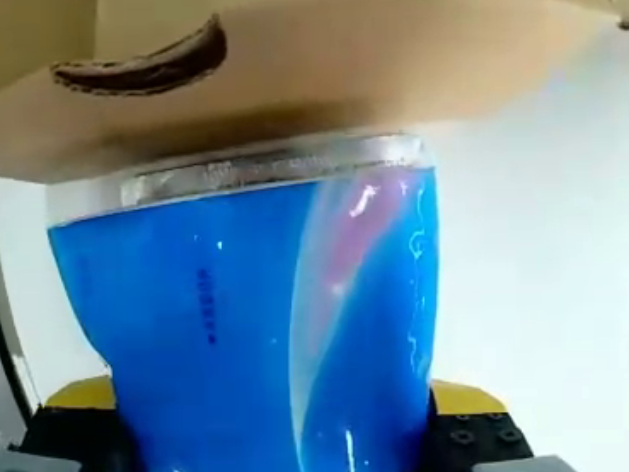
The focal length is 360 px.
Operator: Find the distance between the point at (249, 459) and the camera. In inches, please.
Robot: Roughly 3 in.
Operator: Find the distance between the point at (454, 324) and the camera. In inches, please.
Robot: Roughly 5 in.
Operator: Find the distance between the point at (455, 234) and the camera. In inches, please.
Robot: Roughly 5 in.
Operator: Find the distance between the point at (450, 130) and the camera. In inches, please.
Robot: Roughly 5 in.
